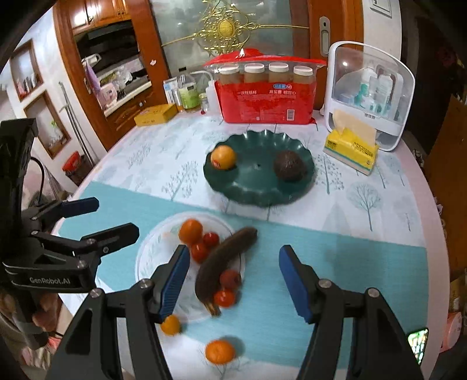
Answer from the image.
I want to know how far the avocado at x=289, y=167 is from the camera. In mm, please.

Approximately 316 mm.

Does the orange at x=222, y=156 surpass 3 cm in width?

yes

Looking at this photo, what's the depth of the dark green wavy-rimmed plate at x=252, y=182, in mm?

About 363 mm from the camera.

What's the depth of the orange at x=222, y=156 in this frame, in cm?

It's 36.7 cm away.

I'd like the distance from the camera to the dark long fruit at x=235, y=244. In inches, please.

Estimated at 10.3 in.

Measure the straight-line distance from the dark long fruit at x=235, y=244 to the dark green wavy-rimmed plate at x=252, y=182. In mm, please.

They're about 147 mm apart.

